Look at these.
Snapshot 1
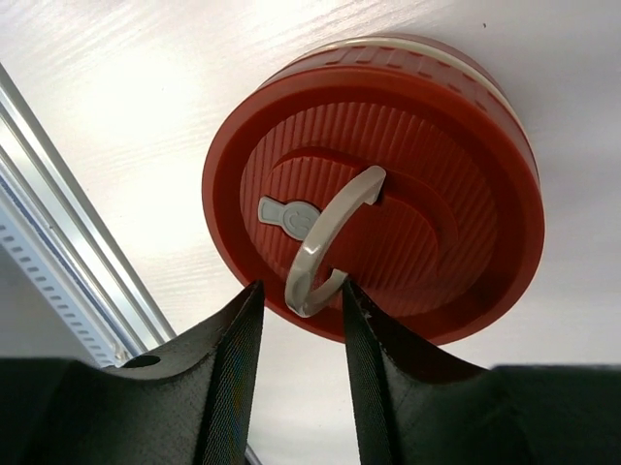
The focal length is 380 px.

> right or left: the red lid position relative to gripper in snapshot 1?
right
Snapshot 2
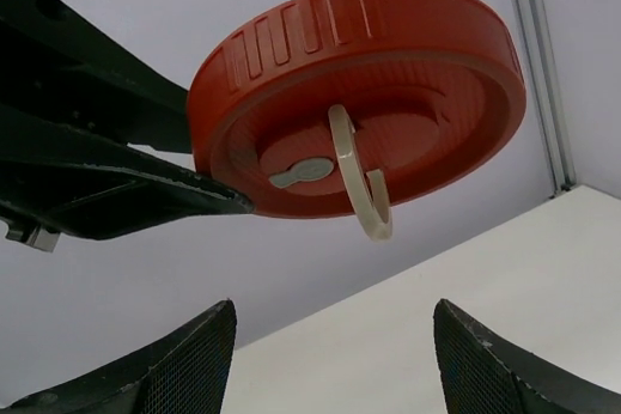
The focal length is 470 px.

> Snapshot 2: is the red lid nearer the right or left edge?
right
